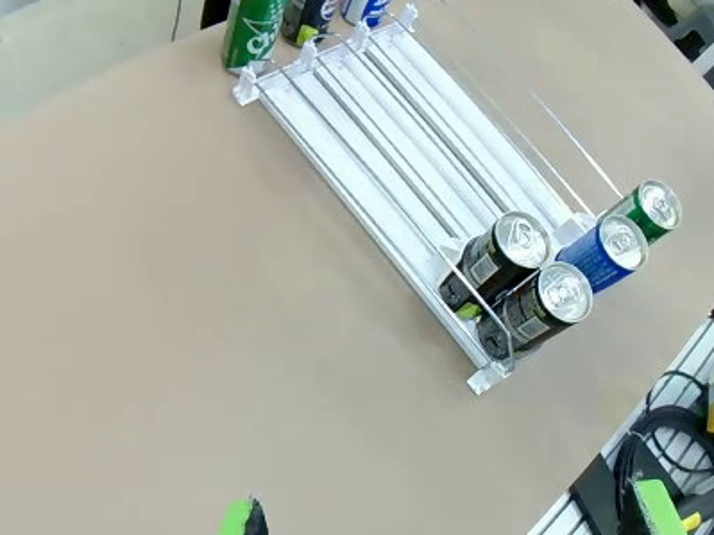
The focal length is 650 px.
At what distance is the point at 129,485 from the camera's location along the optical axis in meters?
0.46

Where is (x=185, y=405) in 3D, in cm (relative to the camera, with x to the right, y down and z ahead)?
(-13.8, 10.8, 49.7)

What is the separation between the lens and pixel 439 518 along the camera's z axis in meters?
0.52

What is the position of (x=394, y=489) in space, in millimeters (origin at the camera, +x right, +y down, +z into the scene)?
(30, 184, 518)

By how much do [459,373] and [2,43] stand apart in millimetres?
1631

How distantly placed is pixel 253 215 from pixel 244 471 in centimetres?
22.7

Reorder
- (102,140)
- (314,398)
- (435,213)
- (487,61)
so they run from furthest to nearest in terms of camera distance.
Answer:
(487,61) → (435,213) → (102,140) → (314,398)

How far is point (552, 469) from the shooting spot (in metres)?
0.57

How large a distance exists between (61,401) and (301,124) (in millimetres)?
343

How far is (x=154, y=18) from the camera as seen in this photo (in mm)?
1751

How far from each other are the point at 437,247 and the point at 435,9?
34.7 centimetres

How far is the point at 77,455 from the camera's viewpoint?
1.494ft

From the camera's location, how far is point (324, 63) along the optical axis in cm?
67.1

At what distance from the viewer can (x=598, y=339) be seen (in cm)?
64.4

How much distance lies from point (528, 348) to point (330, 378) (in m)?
0.17

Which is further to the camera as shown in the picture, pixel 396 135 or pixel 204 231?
pixel 396 135

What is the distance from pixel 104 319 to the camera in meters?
0.51

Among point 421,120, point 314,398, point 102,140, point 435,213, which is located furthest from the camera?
point 421,120

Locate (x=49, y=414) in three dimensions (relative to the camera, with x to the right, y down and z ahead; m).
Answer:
(-0.243, 0.110, 0.461)

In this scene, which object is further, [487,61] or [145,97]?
[487,61]

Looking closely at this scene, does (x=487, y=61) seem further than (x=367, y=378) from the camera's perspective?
Yes

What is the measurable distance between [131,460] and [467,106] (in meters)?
0.51

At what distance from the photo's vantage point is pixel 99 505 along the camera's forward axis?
17.54 inches
